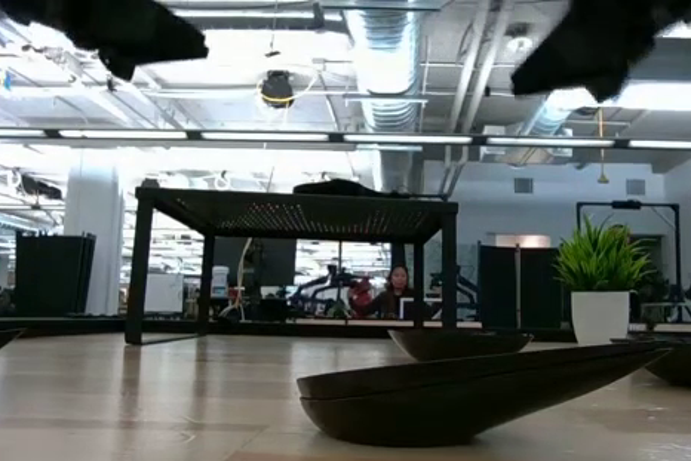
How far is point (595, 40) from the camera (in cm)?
32.8
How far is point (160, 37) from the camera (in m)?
0.379
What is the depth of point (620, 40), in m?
0.319
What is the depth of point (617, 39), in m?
0.320
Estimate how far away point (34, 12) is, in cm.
36.7
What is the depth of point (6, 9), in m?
0.371
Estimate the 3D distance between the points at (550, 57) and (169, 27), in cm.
29.3
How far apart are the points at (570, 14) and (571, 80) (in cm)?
4.9
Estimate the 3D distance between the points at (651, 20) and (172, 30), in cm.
35.7
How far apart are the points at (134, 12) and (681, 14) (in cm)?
40.1
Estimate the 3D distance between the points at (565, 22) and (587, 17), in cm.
1.6
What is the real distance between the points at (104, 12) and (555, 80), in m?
0.341
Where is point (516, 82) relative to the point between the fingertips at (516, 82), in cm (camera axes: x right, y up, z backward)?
0.2, 0.3, -0.8
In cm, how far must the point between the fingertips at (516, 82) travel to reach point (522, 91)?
1.0
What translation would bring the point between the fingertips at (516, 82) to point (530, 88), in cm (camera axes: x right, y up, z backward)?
1.2, -0.2, -0.5
